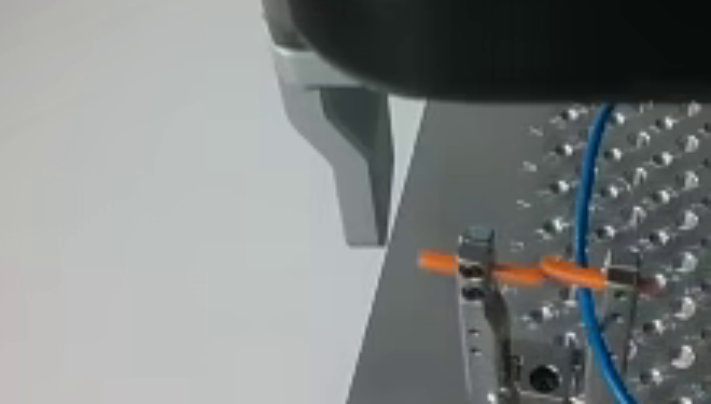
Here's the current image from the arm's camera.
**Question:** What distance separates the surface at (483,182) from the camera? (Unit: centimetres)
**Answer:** 39.1 centimetres

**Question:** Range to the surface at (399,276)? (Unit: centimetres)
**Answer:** 37.0 centimetres

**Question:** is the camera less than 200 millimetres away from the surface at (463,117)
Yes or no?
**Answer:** No

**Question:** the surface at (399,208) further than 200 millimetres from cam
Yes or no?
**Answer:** Yes

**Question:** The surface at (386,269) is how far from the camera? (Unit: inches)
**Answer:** 14.7 inches

